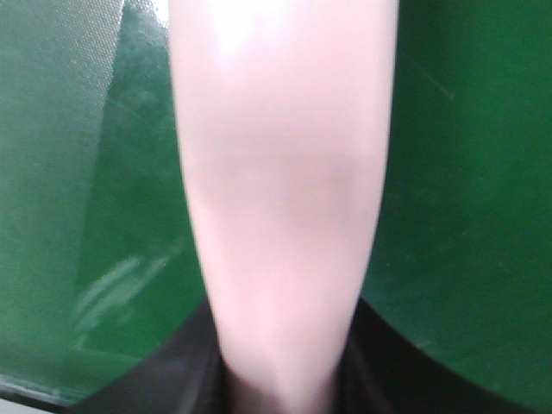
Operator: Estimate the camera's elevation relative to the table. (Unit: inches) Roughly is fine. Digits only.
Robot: 7
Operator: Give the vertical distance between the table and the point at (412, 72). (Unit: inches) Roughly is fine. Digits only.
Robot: 0
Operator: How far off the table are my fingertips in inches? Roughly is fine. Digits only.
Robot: 3
